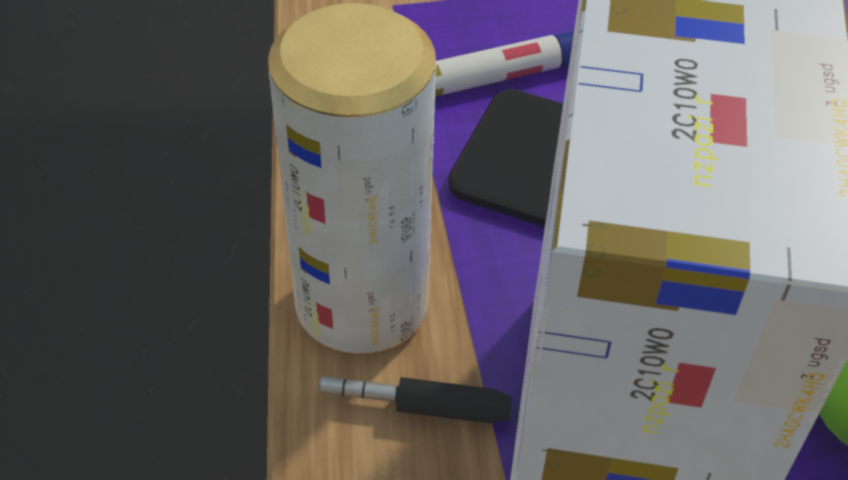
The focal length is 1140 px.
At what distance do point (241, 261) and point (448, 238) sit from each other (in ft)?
4.10

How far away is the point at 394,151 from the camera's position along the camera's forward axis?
1.188ft

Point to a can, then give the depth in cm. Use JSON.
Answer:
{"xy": [356, 171], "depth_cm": 36.4}

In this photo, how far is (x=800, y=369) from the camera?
0.22 m

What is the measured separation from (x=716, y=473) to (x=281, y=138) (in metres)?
0.18

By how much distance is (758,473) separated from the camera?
250 mm

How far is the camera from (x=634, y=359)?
0.23 m

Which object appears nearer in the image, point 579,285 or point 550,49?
point 579,285

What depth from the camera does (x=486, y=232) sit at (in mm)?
487

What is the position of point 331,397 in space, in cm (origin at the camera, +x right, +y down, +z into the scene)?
(-3.5, 6.0, 43.2)

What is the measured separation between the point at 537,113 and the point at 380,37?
0.17 meters

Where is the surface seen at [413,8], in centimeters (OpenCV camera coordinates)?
(-0.5, -11.9, 58.6)

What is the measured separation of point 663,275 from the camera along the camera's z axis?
0.675 feet

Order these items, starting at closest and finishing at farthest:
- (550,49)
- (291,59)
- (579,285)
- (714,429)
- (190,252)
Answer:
(579,285) < (714,429) < (291,59) < (550,49) < (190,252)

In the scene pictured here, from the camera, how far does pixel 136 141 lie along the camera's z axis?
1.86 meters

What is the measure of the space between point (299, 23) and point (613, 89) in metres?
0.16

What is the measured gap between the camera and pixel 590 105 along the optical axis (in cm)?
23.0

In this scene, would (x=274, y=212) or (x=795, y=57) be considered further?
(x=274, y=212)
